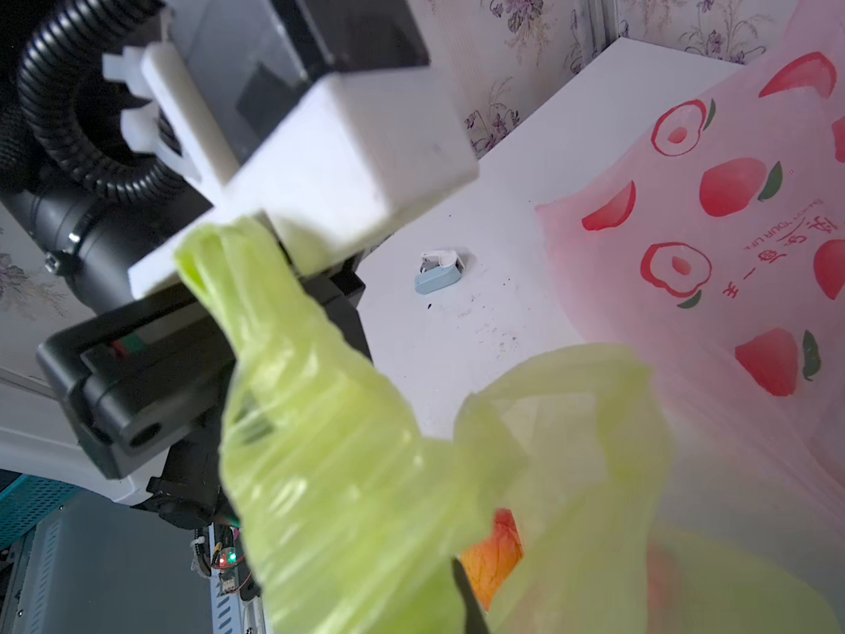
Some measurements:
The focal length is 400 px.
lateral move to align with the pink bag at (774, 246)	right: 309mm
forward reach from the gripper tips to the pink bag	294mm
